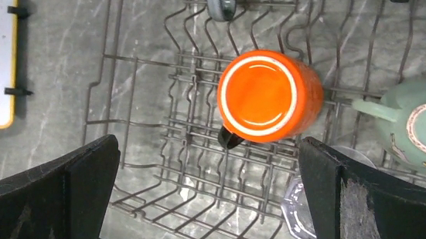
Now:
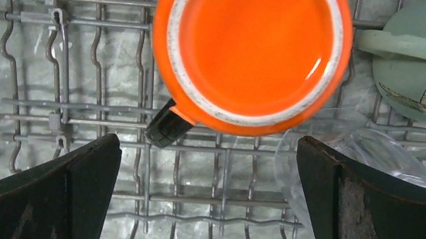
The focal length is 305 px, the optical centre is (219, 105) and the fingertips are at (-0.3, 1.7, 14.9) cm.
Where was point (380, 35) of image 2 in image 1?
[367, 102]
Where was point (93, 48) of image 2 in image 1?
[207, 96]
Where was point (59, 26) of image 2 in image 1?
[194, 83]
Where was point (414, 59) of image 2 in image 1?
[383, 119]
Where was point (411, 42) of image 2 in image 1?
[379, 108]
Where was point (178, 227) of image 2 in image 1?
[239, 214]
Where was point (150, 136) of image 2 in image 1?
[224, 146]
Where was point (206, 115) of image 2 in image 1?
[235, 128]
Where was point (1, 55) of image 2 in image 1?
[168, 95]
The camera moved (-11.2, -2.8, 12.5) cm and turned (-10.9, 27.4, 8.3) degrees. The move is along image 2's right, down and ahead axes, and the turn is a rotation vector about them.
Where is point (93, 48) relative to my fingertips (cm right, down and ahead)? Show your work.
In image 1: (207, 96)
Lens distortion: small
With the camera's turn undone = (207, 96) rotated by (10.9, -27.4, -8.3) degrees = (37, 44)
Parallax in x = 37 - 93 = -56 px
Pixels from centre = 37 - 219 = -182 px
Depth = (focal length * move right - pixels from centre * move ahead) / parallax = (305 * (-11.2) - (-182) * 12.5) / (-56) = (-3416 - (-2275)) / (-56) = -1141 / (-56) = 20.4 cm
Right of the camera = (x - centre x) * depth / focal length = (93 - 219) * 20.4 / 305 = -8.4 cm
Down from the camera = (y - centre y) * depth / focal length = (48 - 105) * 20.4 / 305 = -3.8 cm
From the fingertips = (right, down, depth) - fingertips = (-8.4, -3.8, 20.4) - (-0.3, 1.7, 14.9) = (-8.1, -5.5, 5.5) cm
Would the fingertips close on that exact spot? no
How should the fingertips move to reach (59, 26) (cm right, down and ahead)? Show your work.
In image 1: (194, 83)
Lens distortion: small
With the camera's turn undone = (194, 83) rotated by (10.9, -27.4, -8.3) degrees = (15, 30)
Parallax in x = 15 - 59 = -44 px
Pixels from centre = 15 - 219 = -204 px
Depth = (focal length * move right - pixels from centre * move ahead) / parallax = (305 * (-11.2) - (-204) * 12.5) / (-44) = (-3416 - (-2550)) / (-44) = -866 / (-44) = 19.7 cm
Right of the camera ≈ -10.5 cm
Down from the camera ≈ -5.2 cm
From the fingertips = (right, down, depth) - fingertips = (-10.5, -5.2, 19.7) - (-0.3, 1.7, 14.9) = (-10.2, -6.9, 4.8) cm
Would the fingertips close on that exact spot? no
